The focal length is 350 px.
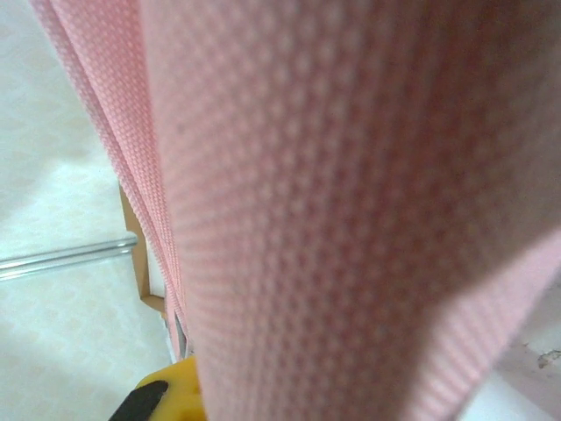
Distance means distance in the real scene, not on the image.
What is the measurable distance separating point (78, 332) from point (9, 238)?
239mm

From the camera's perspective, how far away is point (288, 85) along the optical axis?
4.8cm

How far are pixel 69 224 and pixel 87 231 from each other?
60 millimetres

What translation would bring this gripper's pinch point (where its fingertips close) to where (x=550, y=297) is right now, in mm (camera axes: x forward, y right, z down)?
(63, 123, 3)

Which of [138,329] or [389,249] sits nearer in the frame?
[389,249]

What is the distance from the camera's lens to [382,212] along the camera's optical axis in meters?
0.050

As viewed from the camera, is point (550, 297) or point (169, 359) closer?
point (550, 297)

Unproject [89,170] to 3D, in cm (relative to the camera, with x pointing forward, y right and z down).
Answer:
(53.7, -29.8, -6.7)

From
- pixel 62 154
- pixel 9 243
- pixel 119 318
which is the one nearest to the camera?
pixel 62 154

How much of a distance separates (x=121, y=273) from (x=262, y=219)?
0.861 meters

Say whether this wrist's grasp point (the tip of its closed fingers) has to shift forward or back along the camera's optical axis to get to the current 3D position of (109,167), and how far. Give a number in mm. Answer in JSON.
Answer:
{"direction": "forward", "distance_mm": 455}

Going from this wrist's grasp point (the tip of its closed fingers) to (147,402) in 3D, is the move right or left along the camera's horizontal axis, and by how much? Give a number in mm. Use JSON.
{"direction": "left", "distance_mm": 23}

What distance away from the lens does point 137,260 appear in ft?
2.009

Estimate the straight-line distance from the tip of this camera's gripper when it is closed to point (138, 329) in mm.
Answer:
787

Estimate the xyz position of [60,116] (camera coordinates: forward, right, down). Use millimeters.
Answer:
(413, -266, -117)

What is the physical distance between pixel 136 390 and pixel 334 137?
5.6 cm

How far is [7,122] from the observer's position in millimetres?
391

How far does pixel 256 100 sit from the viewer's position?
49 mm

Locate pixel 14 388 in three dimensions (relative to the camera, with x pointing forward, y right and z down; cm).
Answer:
(62.9, -48.8, 32.2)

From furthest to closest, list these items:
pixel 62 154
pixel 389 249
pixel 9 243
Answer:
pixel 9 243 > pixel 62 154 > pixel 389 249

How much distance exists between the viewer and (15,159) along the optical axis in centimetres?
44.6

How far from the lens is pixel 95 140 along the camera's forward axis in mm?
481

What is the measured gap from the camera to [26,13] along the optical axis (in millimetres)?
299

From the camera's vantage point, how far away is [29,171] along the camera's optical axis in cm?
48.0

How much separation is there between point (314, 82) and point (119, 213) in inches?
29.25

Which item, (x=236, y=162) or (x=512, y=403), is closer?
(x=236, y=162)
